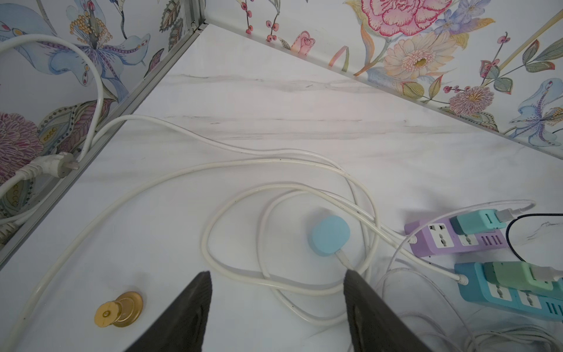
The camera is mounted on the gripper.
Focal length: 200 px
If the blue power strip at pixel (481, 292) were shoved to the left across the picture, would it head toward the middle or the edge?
the middle

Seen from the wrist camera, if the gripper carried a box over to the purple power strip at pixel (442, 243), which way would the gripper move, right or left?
right

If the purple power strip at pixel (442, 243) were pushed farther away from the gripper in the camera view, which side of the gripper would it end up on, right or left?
right

